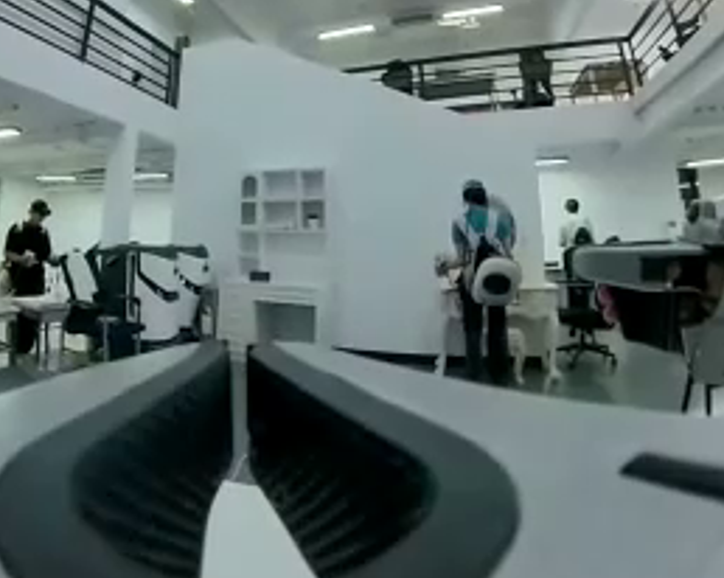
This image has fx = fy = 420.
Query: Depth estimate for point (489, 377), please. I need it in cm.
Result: 380.5 cm
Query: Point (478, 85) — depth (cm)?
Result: 545.8 cm
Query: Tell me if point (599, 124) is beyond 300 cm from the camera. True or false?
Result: true
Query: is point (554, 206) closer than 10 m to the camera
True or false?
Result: true
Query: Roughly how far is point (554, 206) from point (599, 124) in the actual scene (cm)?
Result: 118.1 cm
